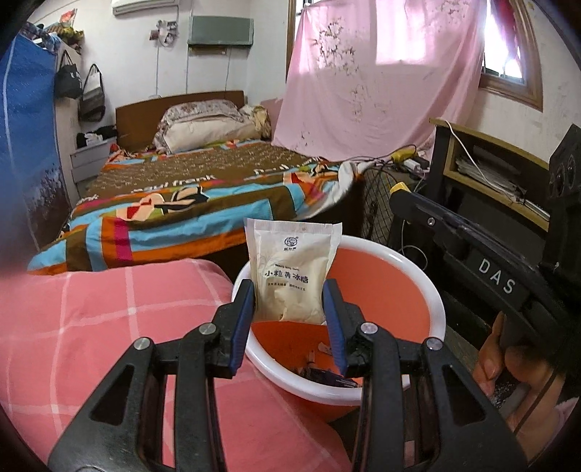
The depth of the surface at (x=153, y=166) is 119.2 centimeters.
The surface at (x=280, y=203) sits 62.9 centimeters from the camera.
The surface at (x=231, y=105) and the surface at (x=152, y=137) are 85.2 centimeters apart.
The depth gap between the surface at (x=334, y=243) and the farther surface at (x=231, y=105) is 165.3 centimeters.
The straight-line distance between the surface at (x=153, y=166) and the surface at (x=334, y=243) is 143.1 centimeters.
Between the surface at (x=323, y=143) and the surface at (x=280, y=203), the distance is 87.5 centimeters.
